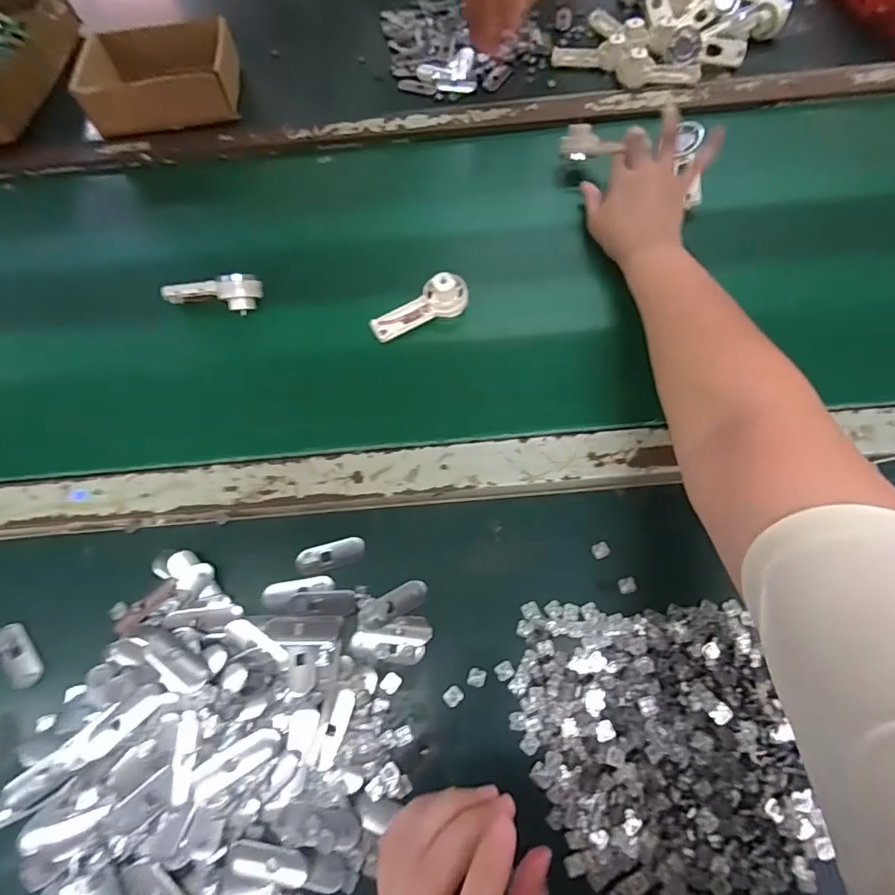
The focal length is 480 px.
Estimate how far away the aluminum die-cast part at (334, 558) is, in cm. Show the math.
Opposite edges: (295, 566), (365, 547)
Actual size ≈ 5.5 cm
Apparent size = √((365 - 295)² + (566 - 547)²) = 73 px
Distance = focal length × actual size / apparent size = 480 × 5.5 / 73 = 36.2 cm
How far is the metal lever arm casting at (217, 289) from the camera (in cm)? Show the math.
Opposite edges: (160, 288), (257, 304)
Actual size ≈ 9.5 cm
Apparent size = √((257 - 160)² + (304 - 288)²) = 98 px
Distance = focal length × actual size / apparent size = 480 × 9.5 / 98 = 46.5 cm
